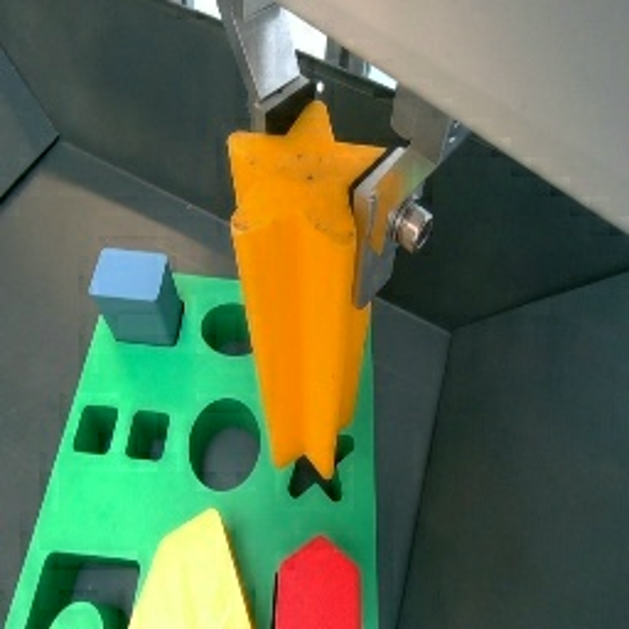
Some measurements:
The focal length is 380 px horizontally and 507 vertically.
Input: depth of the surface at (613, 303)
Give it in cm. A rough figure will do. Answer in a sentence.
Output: Along the camera's viewing axis, the surface at (613, 303) is 29 cm out.
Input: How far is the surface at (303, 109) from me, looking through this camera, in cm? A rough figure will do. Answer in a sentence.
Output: From the lens, the surface at (303, 109) is about 15 cm away.
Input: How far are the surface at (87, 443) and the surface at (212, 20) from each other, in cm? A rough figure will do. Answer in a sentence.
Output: Taking depth into account, the surface at (87, 443) and the surface at (212, 20) are 28 cm apart.
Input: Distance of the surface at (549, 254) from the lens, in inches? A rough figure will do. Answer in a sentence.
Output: The surface at (549, 254) has a depth from the camera of 12 in.
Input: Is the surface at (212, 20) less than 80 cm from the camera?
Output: Yes.
